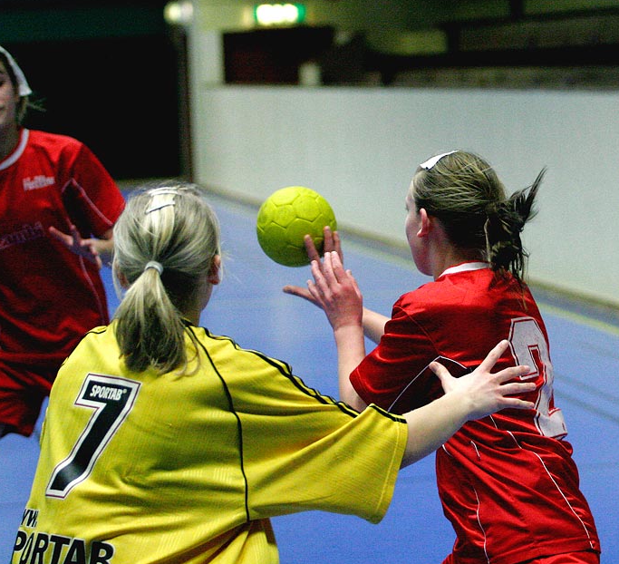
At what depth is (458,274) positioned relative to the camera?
14.4 feet

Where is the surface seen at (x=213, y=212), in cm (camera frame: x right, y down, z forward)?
(-20, -15, 386)

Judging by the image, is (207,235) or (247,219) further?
(247,219)

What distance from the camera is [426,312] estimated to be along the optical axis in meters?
4.22

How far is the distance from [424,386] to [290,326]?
8611mm

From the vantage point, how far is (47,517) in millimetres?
3528

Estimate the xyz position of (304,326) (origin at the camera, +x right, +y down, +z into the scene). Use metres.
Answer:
(-0.03, 0.32, 13.01)

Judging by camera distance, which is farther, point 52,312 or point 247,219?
point 247,219

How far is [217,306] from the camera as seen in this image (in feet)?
47.1

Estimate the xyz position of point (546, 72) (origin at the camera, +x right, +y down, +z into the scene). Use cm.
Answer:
(269, -237, 2088)

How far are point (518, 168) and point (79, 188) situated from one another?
9.04 metres

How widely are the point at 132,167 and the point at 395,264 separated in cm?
1514

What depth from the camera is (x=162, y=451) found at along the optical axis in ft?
11.3

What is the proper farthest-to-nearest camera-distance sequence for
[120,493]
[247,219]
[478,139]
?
[247,219]
[478,139]
[120,493]

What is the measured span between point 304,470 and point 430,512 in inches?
150

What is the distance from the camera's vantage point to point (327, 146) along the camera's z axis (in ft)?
71.7

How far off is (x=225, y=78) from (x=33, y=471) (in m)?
21.6

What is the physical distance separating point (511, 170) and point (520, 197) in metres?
11.2

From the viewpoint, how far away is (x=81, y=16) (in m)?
29.2

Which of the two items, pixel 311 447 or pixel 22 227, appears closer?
pixel 311 447

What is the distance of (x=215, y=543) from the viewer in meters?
3.53

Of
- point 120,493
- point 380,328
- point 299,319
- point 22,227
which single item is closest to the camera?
point 120,493

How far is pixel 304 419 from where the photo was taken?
143 inches
